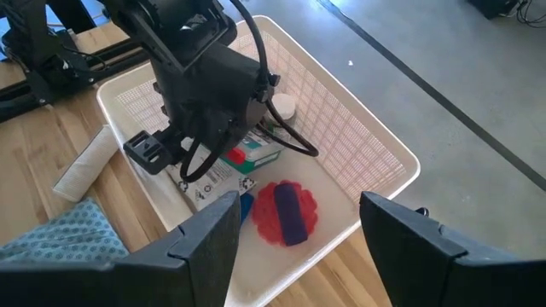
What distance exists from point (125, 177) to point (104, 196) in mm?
51

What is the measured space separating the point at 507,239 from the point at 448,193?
34.7cm

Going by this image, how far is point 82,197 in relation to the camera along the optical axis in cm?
52.8

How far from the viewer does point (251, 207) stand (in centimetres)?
52.3

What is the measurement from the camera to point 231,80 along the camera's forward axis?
0.834 feet

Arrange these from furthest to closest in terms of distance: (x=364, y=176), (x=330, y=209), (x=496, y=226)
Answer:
(x=496, y=226) → (x=330, y=209) → (x=364, y=176)

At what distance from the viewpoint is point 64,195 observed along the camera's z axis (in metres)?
0.50

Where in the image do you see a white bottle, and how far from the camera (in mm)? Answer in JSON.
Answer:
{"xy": [283, 106], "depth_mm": 516}

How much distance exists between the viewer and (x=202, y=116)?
0.31m

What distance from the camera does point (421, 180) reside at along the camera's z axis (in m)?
1.55

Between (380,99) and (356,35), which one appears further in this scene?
(356,35)

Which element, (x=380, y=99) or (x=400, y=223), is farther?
(x=380, y=99)

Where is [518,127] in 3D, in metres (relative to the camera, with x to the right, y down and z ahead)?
(1.537, -0.167, 1.760)

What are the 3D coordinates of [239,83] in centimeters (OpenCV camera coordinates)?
(-3.5, -6.4, 25.3)

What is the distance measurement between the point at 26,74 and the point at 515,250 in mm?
2036

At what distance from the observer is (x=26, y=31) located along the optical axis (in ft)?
1.51

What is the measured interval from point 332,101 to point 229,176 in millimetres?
219

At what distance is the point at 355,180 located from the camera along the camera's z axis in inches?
19.98

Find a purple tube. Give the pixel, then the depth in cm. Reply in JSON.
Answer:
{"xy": [288, 212], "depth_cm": 48.9}
